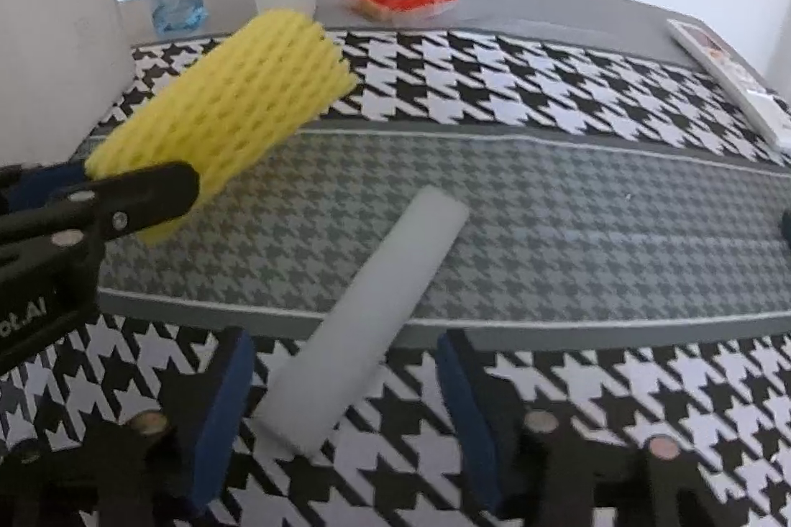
Determine whether the white strip at (308, 395) is wider than 1 centimeter.
(A) Yes
(B) No

(A) Yes

Need depth of the white strip at (308, 395) from the camera.
(A) 26.1 centimeters
(B) 2.6 centimeters
(C) 5.7 centimeters
(D) 12.2 centimeters

(D) 12.2 centimeters

